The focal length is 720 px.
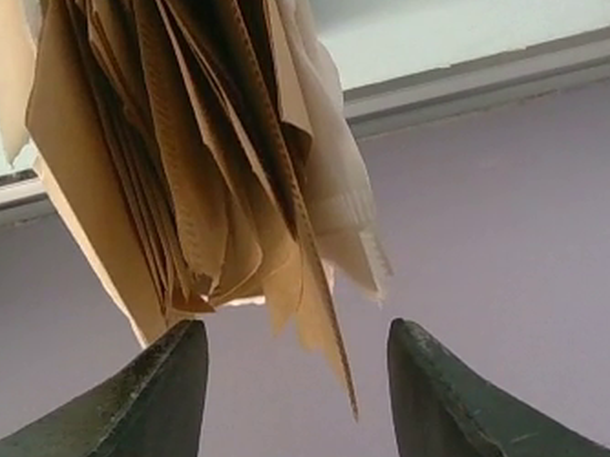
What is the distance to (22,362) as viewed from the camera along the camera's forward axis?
0.334 meters

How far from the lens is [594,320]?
0.306 meters

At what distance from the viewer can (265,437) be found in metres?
0.292

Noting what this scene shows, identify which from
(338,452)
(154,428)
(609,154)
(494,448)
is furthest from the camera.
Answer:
(609,154)

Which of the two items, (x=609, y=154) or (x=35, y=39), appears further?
(x=609, y=154)

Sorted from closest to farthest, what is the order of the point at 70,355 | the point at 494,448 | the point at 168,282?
the point at 494,448 < the point at 168,282 < the point at 70,355

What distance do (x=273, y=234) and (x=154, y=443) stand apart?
0.243 feet

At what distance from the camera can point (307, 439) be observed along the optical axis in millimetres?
289

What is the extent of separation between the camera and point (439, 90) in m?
0.346

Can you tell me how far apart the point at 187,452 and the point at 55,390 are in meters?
0.220

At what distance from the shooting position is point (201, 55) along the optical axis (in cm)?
12.2

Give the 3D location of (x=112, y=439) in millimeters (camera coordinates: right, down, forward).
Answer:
(-23, 25, 83)

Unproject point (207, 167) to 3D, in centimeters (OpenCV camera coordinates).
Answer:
(-1.9, -1.2, 13.8)

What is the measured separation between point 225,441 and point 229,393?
0.021 meters

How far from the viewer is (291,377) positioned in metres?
0.307

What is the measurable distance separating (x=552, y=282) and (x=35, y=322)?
24.5 cm

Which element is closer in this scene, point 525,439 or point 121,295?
point 525,439

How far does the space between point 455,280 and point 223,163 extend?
0.216 meters

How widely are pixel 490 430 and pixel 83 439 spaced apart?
48mm

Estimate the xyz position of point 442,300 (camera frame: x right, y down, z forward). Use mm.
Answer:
(62, 33, 321)

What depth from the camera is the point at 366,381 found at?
11.86 inches

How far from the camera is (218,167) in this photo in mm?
139

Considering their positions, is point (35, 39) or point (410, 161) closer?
point (35, 39)
